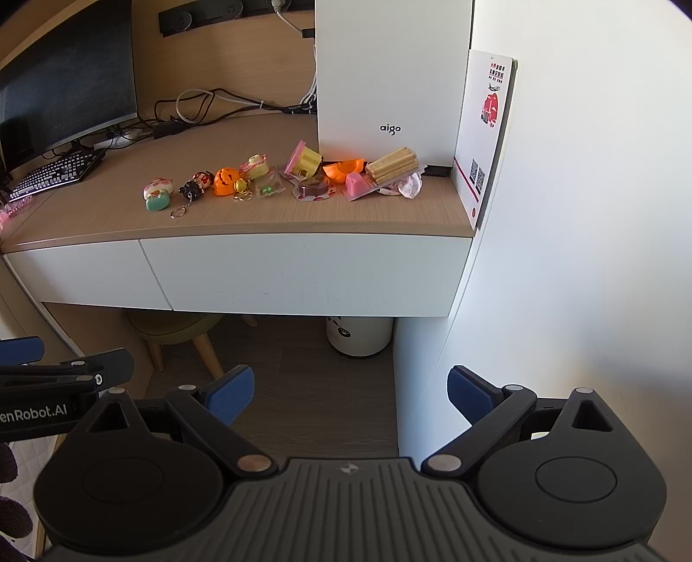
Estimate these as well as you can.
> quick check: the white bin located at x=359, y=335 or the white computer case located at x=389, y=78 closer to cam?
the white computer case
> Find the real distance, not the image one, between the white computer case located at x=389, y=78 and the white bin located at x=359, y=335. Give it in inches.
33.3 inches
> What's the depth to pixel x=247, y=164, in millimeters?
482 millimeters
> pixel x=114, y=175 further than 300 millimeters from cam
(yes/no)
yes
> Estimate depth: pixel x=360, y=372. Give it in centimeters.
120.7 centimeters
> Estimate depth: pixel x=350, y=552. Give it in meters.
0.036 meters
